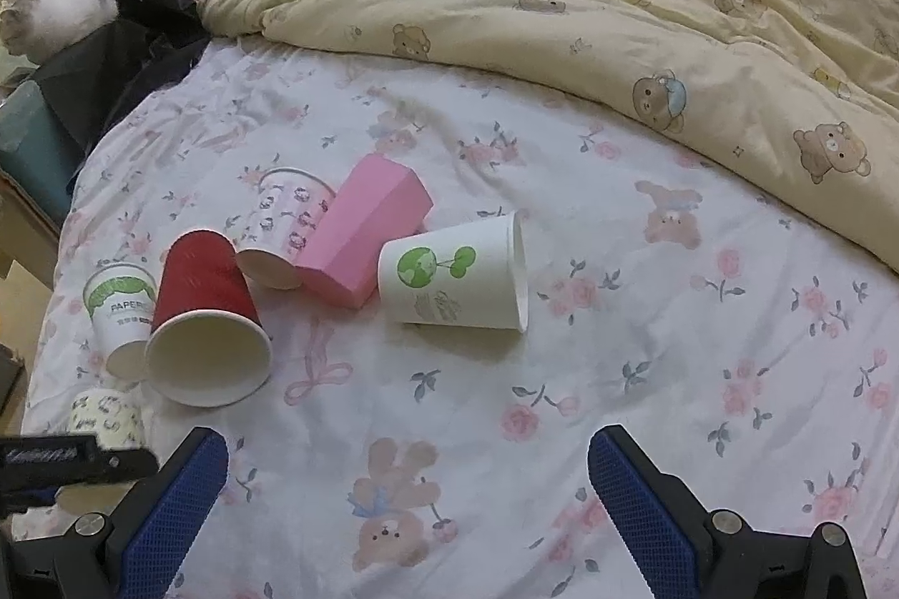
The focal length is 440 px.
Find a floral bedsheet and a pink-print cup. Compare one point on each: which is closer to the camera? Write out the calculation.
Floral bedsheet: pixel (407, 567), depth ≈ 19.8 cm
Pink-print cup: pixel (295, 199), depth ≈ 30.1 cm
Depths: 19.8 < 30.1
Closer: floral bedsheet
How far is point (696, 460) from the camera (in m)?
0.184
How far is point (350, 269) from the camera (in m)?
0.276
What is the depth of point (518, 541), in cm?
19.3
